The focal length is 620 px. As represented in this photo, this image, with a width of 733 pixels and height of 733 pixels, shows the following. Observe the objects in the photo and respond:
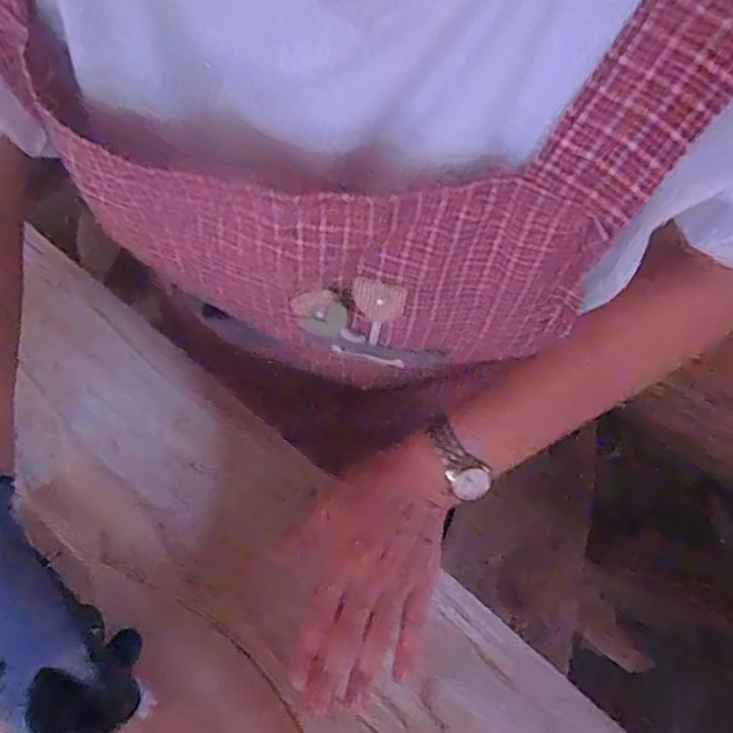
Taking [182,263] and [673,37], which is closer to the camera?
[673,37]

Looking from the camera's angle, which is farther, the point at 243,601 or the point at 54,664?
the point at 243,601

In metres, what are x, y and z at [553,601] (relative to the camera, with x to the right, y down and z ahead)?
(0.369, 0.469, 1.218)

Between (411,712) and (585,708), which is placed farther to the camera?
(585,708)

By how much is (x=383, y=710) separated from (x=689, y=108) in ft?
1.243

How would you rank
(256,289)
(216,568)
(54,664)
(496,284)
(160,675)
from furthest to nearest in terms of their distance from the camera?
(216,568), (160,675), (54,664), (256,289), (496,284)

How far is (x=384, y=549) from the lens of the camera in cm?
41.4

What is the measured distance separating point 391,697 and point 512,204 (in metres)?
0.337

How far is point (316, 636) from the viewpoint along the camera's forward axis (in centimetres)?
39.5

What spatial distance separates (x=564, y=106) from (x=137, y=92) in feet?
0.460

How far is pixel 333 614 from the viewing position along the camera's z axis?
0.400 m

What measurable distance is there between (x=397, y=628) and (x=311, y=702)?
0.245 feet

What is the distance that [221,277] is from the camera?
278mm

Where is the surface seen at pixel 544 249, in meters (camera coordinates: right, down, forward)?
(0.060, -0.039, 0.223)

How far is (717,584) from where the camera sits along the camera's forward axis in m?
1.091

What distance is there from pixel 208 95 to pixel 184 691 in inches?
14.64

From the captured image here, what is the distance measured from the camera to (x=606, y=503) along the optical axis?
4.119ft

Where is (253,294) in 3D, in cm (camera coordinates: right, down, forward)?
(-5.1, -3.1, 28.3)

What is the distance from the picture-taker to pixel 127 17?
0.207 meters

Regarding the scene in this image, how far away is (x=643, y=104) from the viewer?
0.184 metres

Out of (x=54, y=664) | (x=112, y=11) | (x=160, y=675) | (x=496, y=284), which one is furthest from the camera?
(x=160, y=675)

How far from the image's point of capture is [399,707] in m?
0.406

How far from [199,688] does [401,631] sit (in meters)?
0.147
